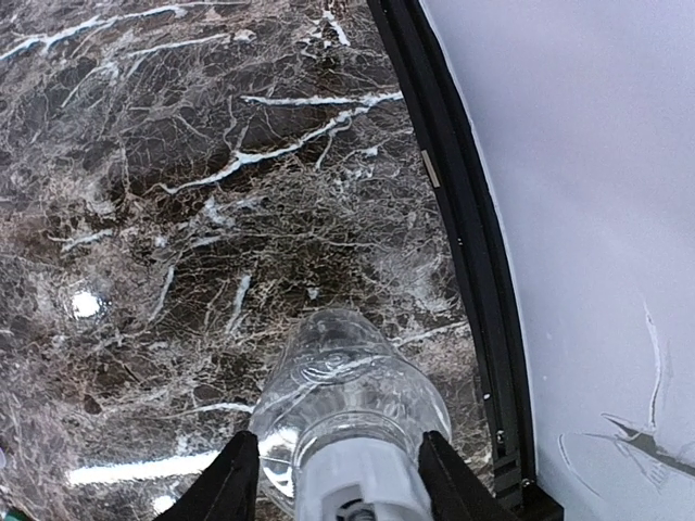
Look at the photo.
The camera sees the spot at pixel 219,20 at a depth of 242 mm.
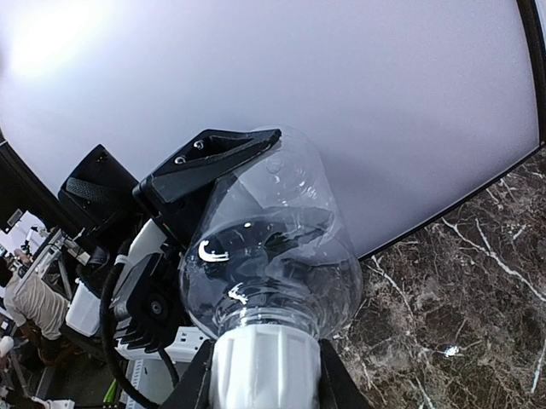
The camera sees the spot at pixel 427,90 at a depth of 420 mm.
